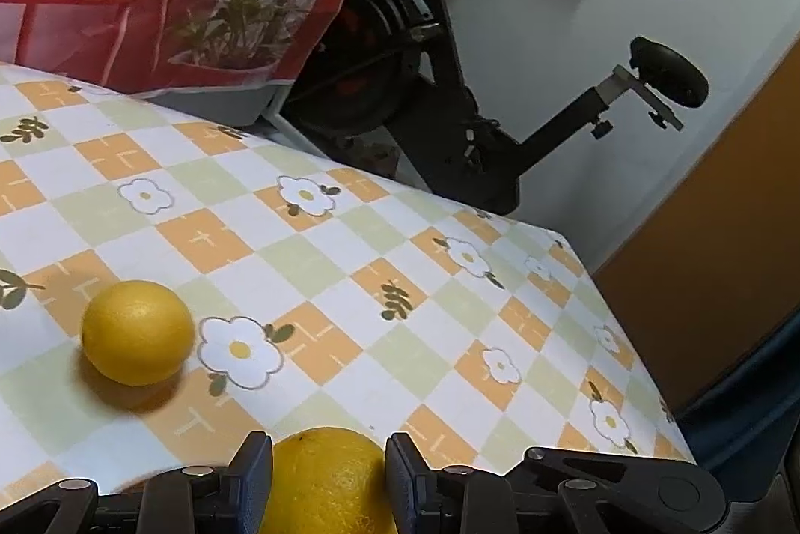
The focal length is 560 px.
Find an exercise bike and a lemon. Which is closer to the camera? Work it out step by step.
Exercise bike: pixel (359, 83), depth: about 139.1 cm
Lemon: pixel (139, 330), depth: about 26.6 cm
Depths: 26.6 < 139.1
Answer: lemon
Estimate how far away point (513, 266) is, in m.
0.60
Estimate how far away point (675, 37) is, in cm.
111.0
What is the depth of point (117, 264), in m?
0.34
